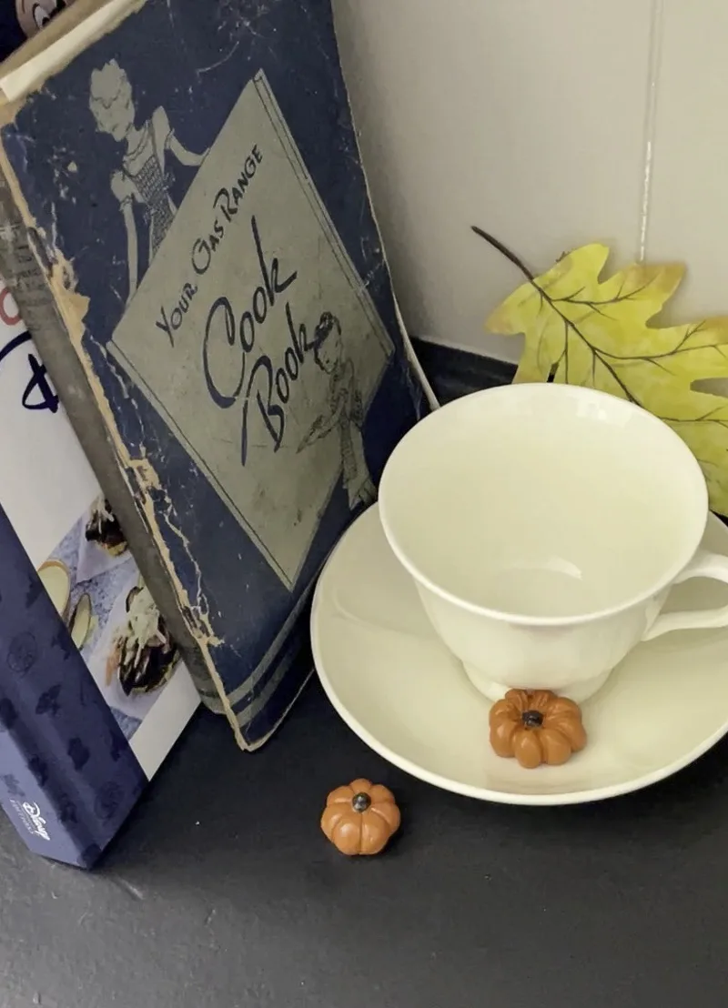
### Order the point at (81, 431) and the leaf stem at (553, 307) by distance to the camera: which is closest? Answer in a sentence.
Between the point at (81, 431) and the leaf stem at (553, 307), the one closer to the camera is the point at (81, 431).

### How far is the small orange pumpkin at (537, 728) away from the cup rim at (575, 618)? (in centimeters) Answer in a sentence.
Between the small orange pumpkin at (537, 728) and the cup rim at (575, 618), the distance is 5 cm.

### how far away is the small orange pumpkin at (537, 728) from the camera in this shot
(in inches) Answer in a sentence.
The small orange pumpkin at (537, 728) appears at a camera distance of 19 in.

